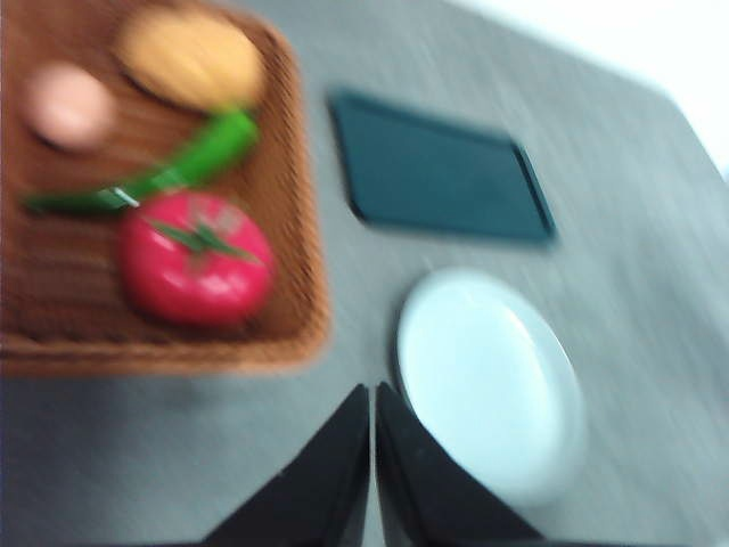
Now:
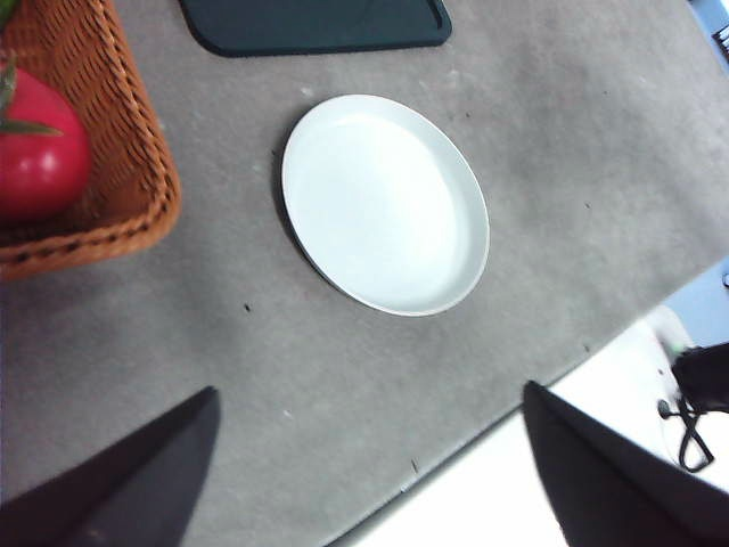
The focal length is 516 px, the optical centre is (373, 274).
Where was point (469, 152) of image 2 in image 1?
[565, 345]
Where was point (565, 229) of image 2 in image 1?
[655, 443]
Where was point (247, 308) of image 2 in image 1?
hidden
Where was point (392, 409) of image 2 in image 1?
out of view
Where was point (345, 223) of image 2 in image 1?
[448, 389]
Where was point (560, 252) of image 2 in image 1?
[650, 467]
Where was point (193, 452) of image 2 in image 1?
on the gripper
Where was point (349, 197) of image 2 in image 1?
[454, 365]
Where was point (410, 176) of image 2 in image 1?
[511, 356]
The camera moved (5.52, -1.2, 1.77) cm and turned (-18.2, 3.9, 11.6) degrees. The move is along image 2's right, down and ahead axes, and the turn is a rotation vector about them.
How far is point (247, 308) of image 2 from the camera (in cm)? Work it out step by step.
Same point in image 1: hidden, so can't triangulate
Depth by eye: about 34.0 cm
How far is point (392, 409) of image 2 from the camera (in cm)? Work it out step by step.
Same point in image 1: out of view, so can't triangulate
Depth by eye: about 36.9 cm
